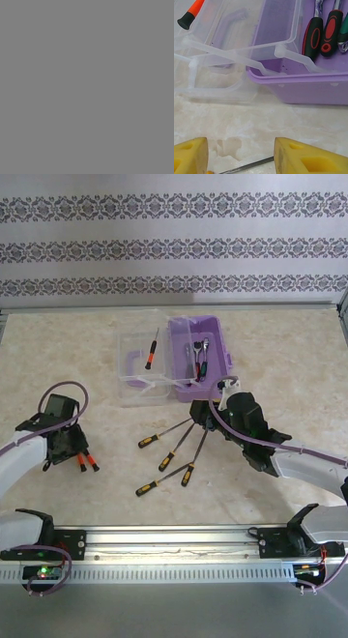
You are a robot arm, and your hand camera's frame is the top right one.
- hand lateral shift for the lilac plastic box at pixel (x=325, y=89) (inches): right by 2.9
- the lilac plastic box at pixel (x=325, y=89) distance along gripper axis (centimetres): 7.1
